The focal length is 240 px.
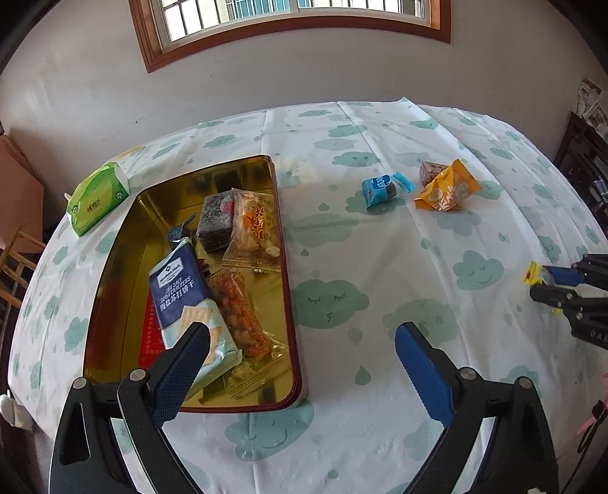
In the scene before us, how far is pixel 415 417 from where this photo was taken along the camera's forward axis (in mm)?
120

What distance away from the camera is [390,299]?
0.181 m

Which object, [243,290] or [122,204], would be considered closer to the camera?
[243,290]

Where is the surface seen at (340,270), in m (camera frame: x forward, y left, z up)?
(0.203, -0.032, -0.020)

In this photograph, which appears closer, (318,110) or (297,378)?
(297,378)

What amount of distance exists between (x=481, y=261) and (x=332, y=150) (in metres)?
0.252

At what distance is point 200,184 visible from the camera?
0.257 metres

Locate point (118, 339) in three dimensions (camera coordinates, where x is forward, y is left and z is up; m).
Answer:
(0.163, 0.179, -0.087)

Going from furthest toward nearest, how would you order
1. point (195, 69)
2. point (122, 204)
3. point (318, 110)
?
point (195, 69), point (318, 110), point (122, 204)

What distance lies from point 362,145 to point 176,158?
0.334m

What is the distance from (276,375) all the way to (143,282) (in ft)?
0.589

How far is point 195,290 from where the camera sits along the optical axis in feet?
0.520

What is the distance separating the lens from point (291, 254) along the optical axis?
219 millimetres

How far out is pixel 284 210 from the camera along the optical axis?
10.12 inches

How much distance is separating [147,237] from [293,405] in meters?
0.252

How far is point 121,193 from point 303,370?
40.9 cm

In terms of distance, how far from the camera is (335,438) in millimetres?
119

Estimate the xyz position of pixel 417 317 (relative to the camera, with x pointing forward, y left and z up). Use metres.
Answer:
(0.168, -0.091, -0.055)

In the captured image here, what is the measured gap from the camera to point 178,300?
0.519 feet

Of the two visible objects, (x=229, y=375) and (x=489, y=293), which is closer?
(x=229, y=375)

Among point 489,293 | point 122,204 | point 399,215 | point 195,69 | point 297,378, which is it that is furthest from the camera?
point 195,69

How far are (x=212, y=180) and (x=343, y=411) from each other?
0.265 meters

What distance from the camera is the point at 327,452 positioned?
0.370ft
